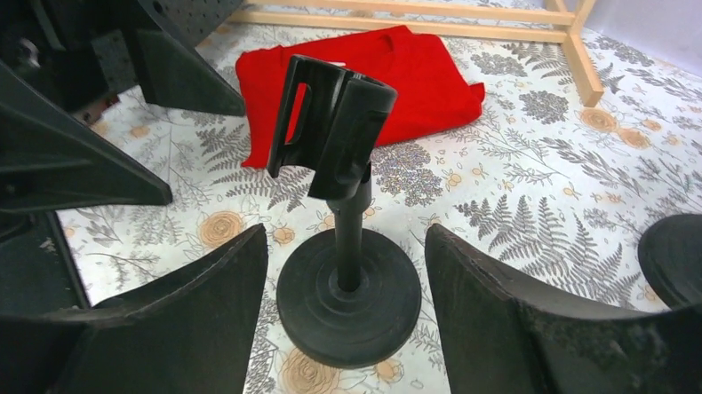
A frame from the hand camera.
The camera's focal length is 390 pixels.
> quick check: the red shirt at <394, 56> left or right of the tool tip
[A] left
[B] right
[B] right
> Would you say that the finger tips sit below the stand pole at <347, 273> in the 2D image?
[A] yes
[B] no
[B] no
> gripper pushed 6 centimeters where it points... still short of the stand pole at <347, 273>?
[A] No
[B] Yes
[A] No
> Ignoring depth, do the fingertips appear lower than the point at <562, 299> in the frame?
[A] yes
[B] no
[B] no
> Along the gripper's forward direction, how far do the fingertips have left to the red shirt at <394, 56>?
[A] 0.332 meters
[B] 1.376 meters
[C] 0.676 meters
[A] 0.332 meters
